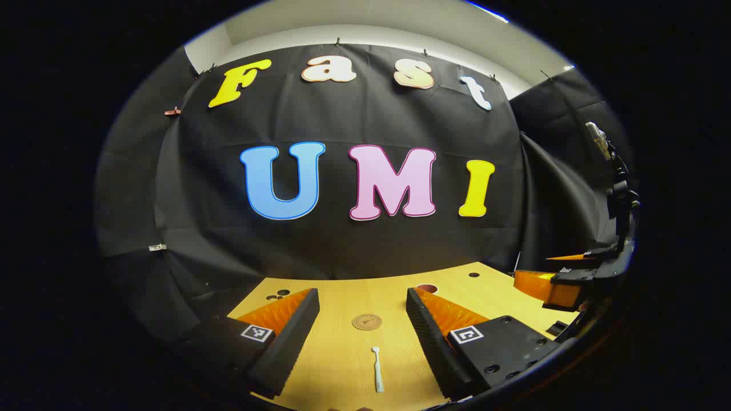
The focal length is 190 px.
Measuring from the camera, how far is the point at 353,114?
2.098 feet

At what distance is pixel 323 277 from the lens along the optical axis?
2.386 feet

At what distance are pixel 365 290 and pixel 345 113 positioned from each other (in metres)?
0.793

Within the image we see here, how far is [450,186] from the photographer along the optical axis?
723 mm

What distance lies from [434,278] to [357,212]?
1.509 ft

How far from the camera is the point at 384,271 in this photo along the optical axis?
0.763 metres

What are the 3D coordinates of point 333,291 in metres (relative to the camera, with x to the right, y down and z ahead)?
(-0.120, 0.352, 0.631)

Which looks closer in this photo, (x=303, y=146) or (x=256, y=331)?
(x=256, y=331)

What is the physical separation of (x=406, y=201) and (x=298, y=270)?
55.5cm

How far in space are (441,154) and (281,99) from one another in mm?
731

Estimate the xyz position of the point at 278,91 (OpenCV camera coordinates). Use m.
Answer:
(-0.368, -0.579, 0.564)

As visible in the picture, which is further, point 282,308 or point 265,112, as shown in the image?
point 265,112

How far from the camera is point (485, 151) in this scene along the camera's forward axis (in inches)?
27.91

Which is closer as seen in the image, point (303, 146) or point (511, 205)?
point (303, 146)

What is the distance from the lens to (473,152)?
0.706 meters

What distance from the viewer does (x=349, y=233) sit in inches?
27.87

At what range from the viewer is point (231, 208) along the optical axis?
58.8 centimetres
